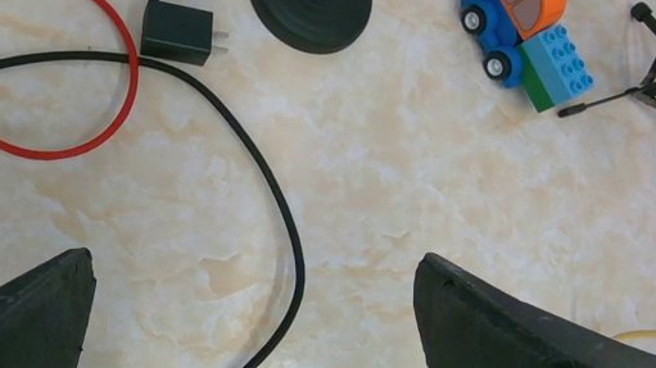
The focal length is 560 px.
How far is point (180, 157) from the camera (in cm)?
40.5
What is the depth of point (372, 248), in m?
0.441
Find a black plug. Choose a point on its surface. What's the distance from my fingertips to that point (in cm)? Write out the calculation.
Where the fingertips would meet: at (247, 267), depth ~ 14.9 cm
Black plug: at (176, 33), depth ~ 39.6 cm
Ahead = object depth - fingertip depth = 39.6 - 14.9 = 24.7 cm
Right of the fingertips ~ -5.1 cm
Down from the fingertips ~ -13.4 cm
Total distance = sqrt(ahead**2 + right**2 + down**2) = sqrt(24.7**2 + (-5.1)**2 + (-13.4)**2) = 28.6 cm
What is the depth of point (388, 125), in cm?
47.1
